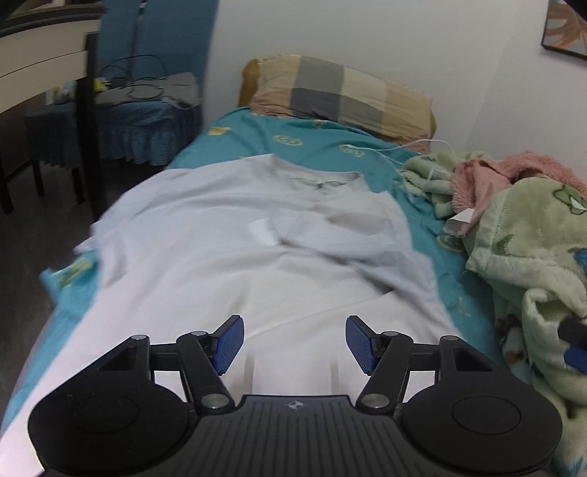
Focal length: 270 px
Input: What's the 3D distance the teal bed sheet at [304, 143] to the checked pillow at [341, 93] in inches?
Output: Roughly 13 in
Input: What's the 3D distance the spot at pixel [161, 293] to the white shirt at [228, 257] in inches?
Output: Roughly 4 in
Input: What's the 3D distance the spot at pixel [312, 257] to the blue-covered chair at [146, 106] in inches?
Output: Roughly 32 in
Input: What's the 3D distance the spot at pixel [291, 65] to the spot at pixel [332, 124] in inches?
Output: Roughly 12 in
